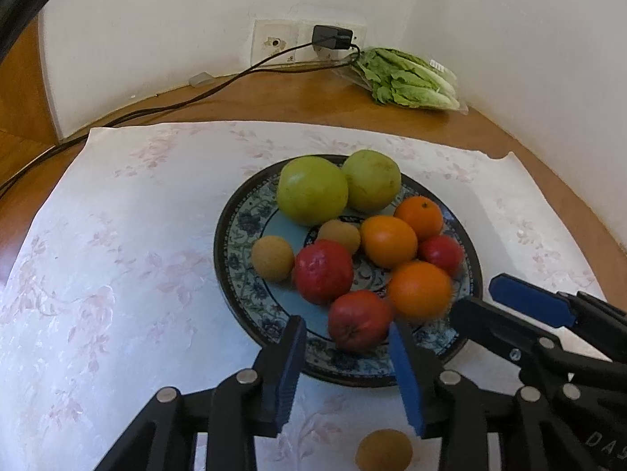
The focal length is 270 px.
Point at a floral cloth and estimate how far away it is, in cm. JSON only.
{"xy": [156, 327], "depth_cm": 11.9}
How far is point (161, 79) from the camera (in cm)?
27.2
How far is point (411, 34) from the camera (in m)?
0.52
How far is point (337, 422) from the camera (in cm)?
11.7
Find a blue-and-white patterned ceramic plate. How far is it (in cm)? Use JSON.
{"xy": [261, 307], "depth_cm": 13.5}
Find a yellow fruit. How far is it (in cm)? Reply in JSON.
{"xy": [271, 256], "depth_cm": 13.9}
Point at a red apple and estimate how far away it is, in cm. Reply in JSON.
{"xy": [357, 321], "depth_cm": 11.8}
